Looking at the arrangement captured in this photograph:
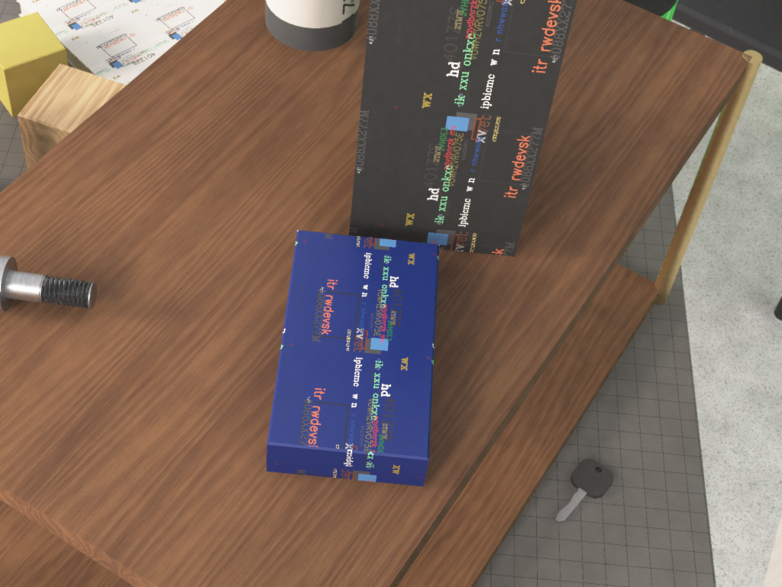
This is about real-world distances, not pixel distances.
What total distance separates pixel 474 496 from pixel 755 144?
5.692 feet

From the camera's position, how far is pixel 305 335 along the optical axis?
20.52 inches

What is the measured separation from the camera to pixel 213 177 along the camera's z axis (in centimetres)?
60.0

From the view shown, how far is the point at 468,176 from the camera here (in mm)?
546

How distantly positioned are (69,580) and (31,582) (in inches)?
0.74

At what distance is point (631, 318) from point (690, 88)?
0.192 metres

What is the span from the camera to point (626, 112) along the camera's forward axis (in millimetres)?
652

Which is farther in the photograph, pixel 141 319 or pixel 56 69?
pixel 56 69

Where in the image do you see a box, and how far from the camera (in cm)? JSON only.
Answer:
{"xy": [356, 361], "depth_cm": 51.6}

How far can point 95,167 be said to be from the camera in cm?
59.7

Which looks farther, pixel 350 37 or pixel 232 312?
pixel 350 37

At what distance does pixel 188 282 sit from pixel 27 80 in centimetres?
38.6

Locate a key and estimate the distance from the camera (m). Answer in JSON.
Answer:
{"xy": [586, 484], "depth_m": 0.749}

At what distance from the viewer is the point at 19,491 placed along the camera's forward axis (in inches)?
19.30

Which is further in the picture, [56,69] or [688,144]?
[56,69]

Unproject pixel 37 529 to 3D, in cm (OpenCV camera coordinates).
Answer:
(-18.8, 12.5, 69.1)

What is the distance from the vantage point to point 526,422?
29.96 inches

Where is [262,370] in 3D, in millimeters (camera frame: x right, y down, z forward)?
(-53, 31, 534)

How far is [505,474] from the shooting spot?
2.420ft
